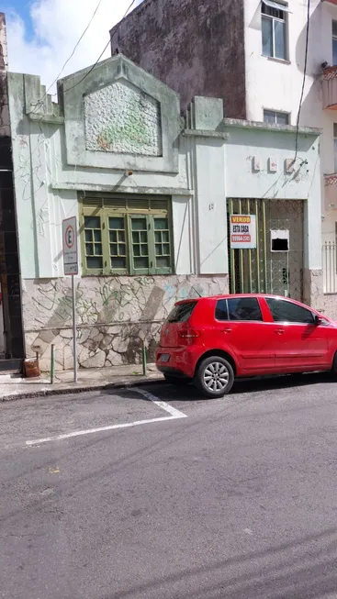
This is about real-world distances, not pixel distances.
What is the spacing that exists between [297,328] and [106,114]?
6681mm

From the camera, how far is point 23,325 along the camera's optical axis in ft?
35.1

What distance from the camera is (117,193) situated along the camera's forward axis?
38.0ft

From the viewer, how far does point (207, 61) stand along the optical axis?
17.2 metres

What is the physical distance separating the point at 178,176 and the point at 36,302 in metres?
4.71

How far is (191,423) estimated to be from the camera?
6.58 m

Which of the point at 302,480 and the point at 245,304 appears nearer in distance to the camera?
the point at 302,480

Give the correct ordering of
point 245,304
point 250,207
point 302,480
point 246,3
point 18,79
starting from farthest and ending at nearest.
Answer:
point 246,3, point 250,207, point 18,79, point 245,304, point 302,480

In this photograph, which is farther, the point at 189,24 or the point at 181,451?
the point at 189,24

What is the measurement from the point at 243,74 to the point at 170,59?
14.0ft

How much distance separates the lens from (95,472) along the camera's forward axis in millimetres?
4918

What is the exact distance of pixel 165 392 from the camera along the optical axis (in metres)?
8.86

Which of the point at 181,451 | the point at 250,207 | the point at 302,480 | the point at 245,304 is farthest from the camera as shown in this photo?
the point at 250,207

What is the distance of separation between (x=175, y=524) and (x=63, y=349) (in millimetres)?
7686

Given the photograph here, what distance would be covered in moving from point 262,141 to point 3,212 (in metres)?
7.09

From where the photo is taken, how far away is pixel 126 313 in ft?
38.5

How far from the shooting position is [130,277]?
11.8m

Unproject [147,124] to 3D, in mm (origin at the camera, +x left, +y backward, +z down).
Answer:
(515, -11906, -4275)

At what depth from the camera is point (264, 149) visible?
13.4 metres

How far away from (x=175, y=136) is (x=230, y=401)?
7.18m

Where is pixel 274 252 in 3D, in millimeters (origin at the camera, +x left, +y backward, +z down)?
(-2986, -13812, -1324)

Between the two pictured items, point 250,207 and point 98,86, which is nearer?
point 98,86

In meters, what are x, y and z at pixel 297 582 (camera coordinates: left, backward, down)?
(-0.80, -3.05, 1.77)
